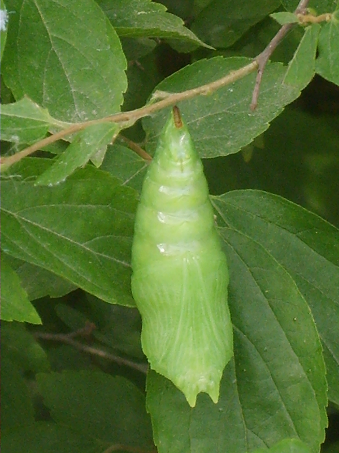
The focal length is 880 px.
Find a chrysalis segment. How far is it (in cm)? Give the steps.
Location: (181, 270)
Edges: (172, 114), (192, 404)
Size in pixels = sqrt((192 - 172)^2 + (404 - 114)^2) = 291 px
Real size: about 3.3 cm
Depth = focal length * real size / size in pixels = 880 * 3.3 / 291 = 10.0 cm
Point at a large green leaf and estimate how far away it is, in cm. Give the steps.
Location: (223, 105)
Edges: (143, 123), (298, 89)
Size in pixels = sqrt((298 - 143)^2 + (123 - 89)^2) = 159 px
Real size: about 2.1 cm
Depth = focal length * real size / size in pixels = 880 * 2.1 / 159 = 11.6 cm
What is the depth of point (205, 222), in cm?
9.9
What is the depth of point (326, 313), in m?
0.118
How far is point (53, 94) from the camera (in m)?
0.111
